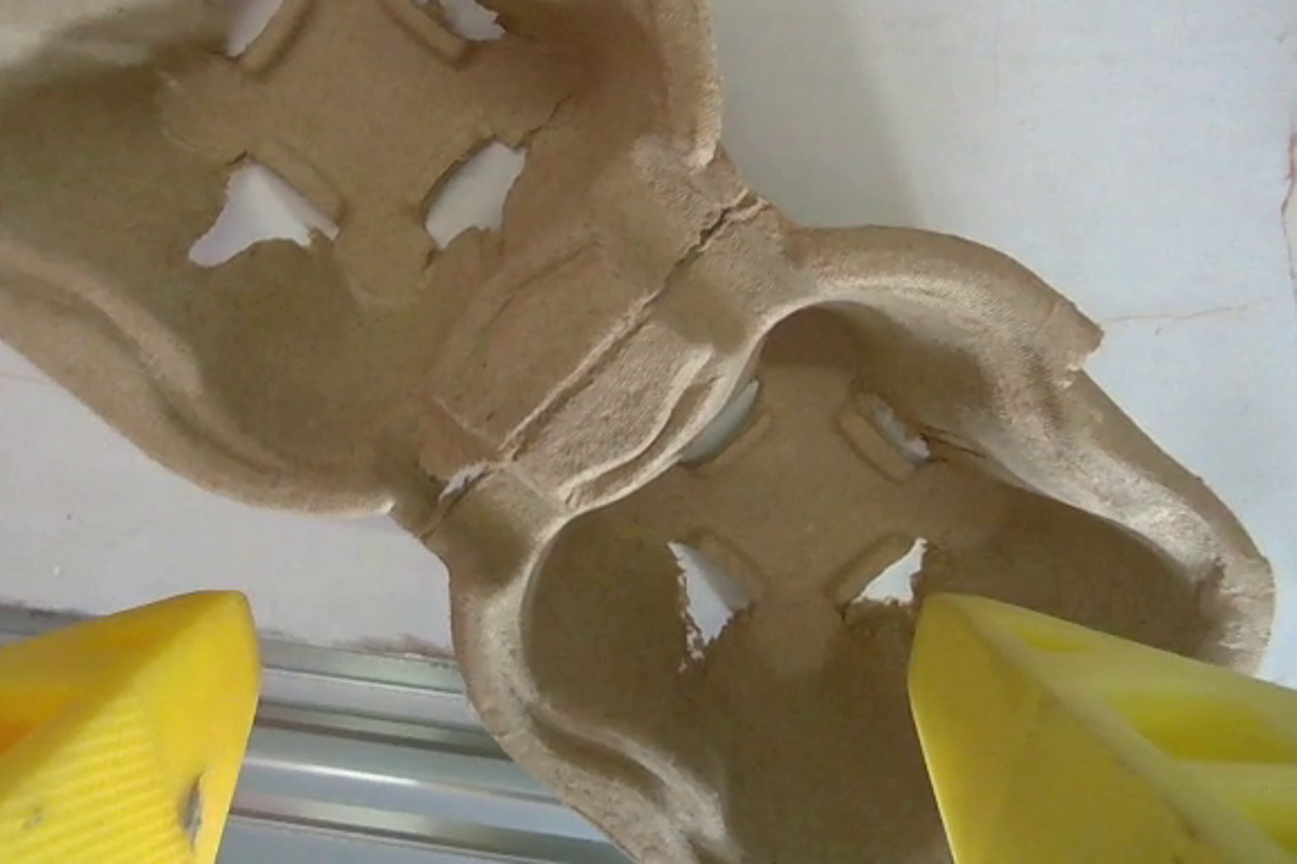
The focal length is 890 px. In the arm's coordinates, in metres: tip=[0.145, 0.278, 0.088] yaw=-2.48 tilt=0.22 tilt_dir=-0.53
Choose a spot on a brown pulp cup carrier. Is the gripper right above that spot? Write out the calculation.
Brown pulp cup carrier: pixel (535, 326)
Where the gripper would land: (605, 503)
Error right in the image ≈ -0.010 m
Error up in the image ≈ 0.025 m
Image right, in the arm's axes = (cos(yaw), sin(yaw)) = (cos(-2.48), sin(-2.48)) = (-0.789, -0.614)
Image up, in the arm's axes = (-sin(yaw), cos(yaw)) = (0.614, -0.789)
Move = error right × image right + error up × image up = -0.010 × (-0.789, -0.614) + 0.025 × (0.614, -0.789) = (0.023, -0.014) m
Target = tip + move = (0.145, 0.278) + (0.023, -0.014) = (0.168, 0.264) m
Distance to move = √(0.023² + (-0.014)²) = 0.027 m
Lined up (within 0.02 m)? 0.027 ≥ 0.02, so no
